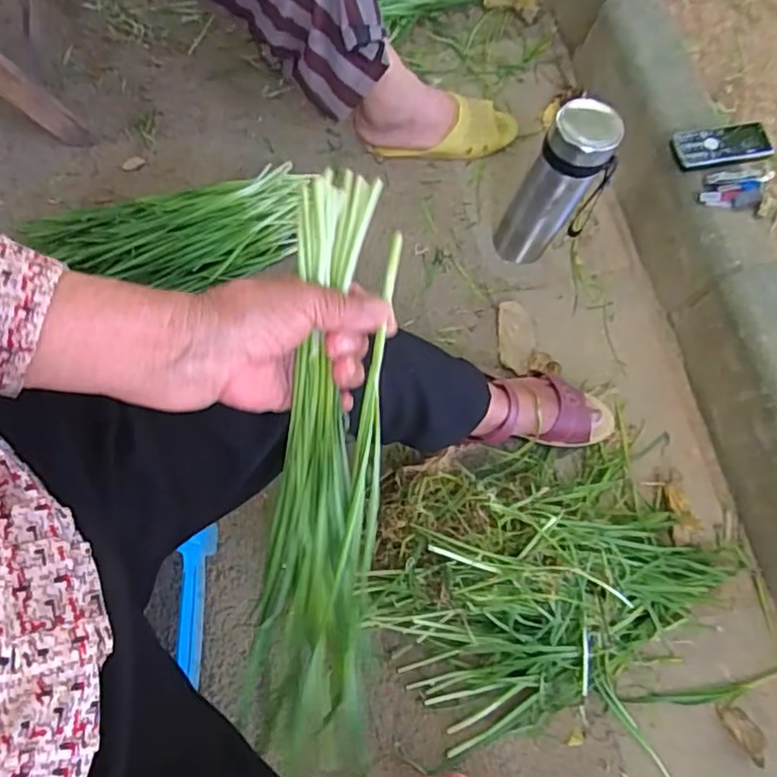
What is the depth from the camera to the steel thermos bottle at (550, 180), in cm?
85.9
